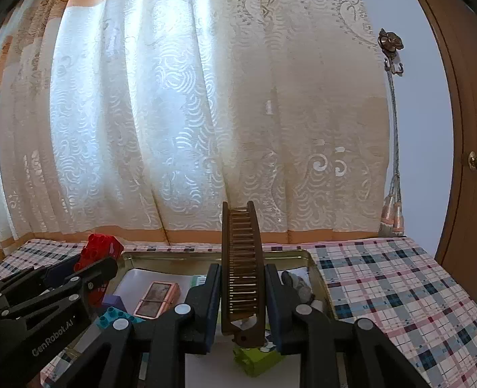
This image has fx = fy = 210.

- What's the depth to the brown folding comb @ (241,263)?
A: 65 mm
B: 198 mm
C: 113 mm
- C
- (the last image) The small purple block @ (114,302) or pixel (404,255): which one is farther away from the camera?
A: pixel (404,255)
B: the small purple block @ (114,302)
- A
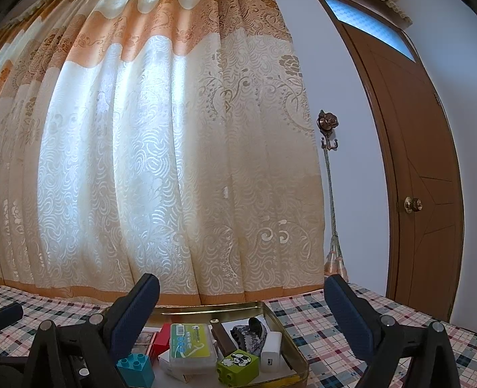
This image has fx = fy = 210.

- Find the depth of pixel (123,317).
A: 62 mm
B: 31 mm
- A
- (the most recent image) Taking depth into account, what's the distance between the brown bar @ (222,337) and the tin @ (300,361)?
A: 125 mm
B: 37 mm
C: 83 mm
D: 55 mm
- A
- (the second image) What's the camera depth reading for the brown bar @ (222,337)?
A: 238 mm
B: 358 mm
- A
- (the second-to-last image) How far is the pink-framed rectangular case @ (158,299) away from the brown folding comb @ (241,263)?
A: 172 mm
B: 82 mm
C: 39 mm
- A
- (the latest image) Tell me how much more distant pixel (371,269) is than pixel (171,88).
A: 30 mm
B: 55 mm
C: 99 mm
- C
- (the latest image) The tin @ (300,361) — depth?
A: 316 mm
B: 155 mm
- B
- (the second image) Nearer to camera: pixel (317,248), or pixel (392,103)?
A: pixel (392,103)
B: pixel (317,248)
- B
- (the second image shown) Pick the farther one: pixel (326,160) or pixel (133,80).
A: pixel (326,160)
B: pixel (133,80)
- A
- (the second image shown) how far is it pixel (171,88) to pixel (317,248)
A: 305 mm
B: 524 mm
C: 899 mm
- B
